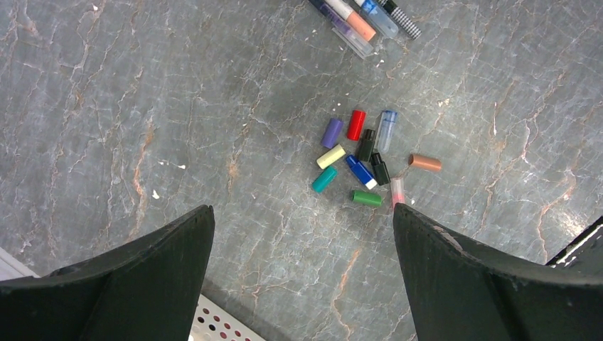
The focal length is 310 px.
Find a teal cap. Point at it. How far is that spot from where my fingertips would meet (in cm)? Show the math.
Where the fingertips would meet: pixel (302, 210), depth ≈ 14.9 cm
Teal cap: pixel (323, 180), depth ≈ 32.6 cm
Forward = object depth - fingertip depth = 32.6 - 14.9 = 17.7 cm
Right of the fingertips ≈ 2.0 cm
Down from the fingertips ≈ -0.9 cm
Total distance = sqrt(forward^2 + right^2 + down^2) = sqrt(17.7^2 + 2.0^2 + (-0.9)^2) = 17.8 cm
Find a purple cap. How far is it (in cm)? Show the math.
Position in the image: (335, 124)
Edge pixels: (326, 147), (337, 119)
Size in the image = sqrt((337 - 326)^2 + (147 - 119)^2) = 30 px
Real size ≈ 3.0 cm
Depth = focal length * real size / size in the image = 310 * 3.0 / 30 = 31.0 cm
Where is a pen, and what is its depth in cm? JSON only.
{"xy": [344, 31], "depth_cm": 30.1}
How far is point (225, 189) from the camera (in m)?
0.344
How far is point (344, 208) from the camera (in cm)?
34.0
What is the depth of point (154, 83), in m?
0.327
